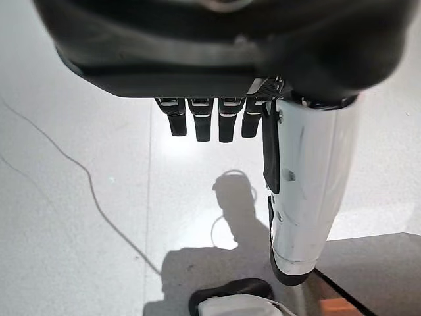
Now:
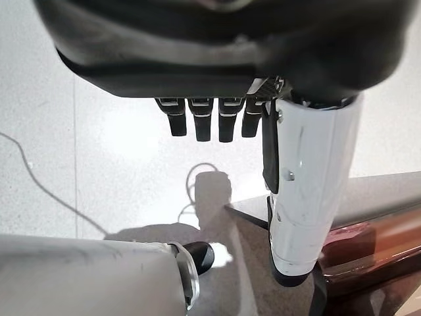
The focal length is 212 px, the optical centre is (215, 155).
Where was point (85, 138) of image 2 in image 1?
[158, 160]
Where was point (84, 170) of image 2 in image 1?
[156, 190]
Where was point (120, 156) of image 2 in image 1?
[187, 180]
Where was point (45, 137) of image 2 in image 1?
[125, 155]
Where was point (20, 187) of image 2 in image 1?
[103, 199]
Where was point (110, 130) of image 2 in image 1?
[180, 154]
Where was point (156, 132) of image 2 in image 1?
[221, 159]
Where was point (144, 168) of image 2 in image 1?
[208, 194]
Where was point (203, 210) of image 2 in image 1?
[264, 246]
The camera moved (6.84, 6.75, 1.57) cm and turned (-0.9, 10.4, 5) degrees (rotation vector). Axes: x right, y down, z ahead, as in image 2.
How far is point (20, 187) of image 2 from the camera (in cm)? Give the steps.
Same point in image 1: (103, 199)
Lens distortion: small
Corrected for the turn = (103, 199) rotated by (0.9, -10.4, -5) degrees = (53, 213)
Shift in x = 53 - 20 = 33 px
Pixels from centre = 53 - 215 = -162 px
Depth = (focal length * move right - pixels from centre * move ahead) / shift = (212 * 6.84 - (-162) * 1.57) / 33 = (1450.08 - (-254.34)) / 33 = 1704.42 / 33 = 51.6 cm
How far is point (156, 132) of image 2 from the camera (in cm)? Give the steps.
Same point in image 1: (221, 159)
Lens distortion: small
Corrected for the turn = (221, 159) rotated by (0.9, -10.4, -5) degrees = (182, 157)
Shift in x = 182 - 156 = 26 px
Pixels from centre = 182 - 215 = -33 px
Depth = (focal length * move right - pixels from centre * move ahead) / shift = (212 * 6.84 - (-33) * 1.57) / 26 = (1450.08 - (-51.81)) / 26 = 1501.89 / 26 = 57.8 cm
